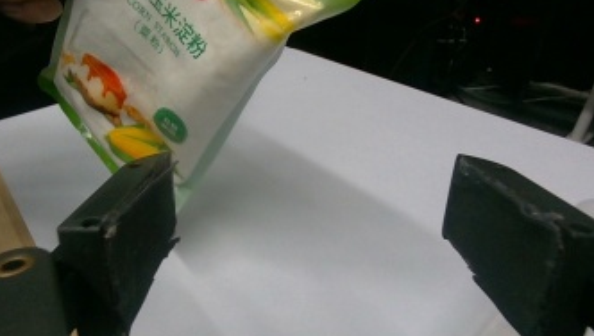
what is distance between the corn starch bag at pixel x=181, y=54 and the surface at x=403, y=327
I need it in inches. I'd say 8.8 inches.
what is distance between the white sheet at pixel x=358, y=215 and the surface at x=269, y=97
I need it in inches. I'd say 10.5 inches.
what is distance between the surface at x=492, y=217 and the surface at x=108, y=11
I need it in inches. I'd say 9.1 inches.
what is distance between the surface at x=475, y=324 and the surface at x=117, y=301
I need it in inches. I'd say 10.4 inches.
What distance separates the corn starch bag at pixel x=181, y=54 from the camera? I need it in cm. Estimated at 21.5 centimeters.
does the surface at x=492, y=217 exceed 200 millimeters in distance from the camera no
